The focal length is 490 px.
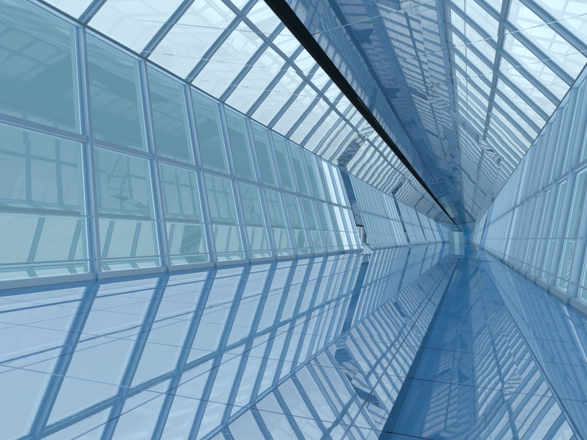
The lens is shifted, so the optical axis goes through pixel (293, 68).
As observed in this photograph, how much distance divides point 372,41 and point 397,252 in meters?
21.0

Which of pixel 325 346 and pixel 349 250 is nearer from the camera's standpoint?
pixel 325 346

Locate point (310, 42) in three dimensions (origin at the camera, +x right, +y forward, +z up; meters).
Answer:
(0.28, 7.71, 0.42)

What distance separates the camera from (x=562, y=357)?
3789 millimetres

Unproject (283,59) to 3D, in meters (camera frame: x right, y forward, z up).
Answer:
(-0.18, 8.50, 0.16)

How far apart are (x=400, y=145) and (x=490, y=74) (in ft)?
19.6

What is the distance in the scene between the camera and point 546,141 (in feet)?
49.9

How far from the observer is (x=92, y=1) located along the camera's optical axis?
7.77m

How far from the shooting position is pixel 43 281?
21.9 feet

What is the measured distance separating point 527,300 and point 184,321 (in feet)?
18.1

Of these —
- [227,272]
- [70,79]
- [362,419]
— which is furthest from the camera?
[70,79]

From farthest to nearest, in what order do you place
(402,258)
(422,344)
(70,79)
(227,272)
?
1. (70,79)
2. (402,258)
3. (227,272)
4. (422,344)

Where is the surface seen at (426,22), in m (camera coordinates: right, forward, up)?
(1.97, 7.21, 0.69)

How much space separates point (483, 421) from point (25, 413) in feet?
7.14

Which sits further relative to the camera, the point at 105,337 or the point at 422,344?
the point at 422,344

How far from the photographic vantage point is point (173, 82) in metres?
45.1

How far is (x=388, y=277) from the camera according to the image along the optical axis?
1044 cm

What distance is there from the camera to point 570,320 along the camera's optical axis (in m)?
5.65

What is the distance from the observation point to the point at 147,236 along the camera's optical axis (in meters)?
38.3

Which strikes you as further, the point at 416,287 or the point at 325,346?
the point at 416,287

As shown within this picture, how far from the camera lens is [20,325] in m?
4.07

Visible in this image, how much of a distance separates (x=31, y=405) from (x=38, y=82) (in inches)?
2127

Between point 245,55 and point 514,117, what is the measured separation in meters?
9.08
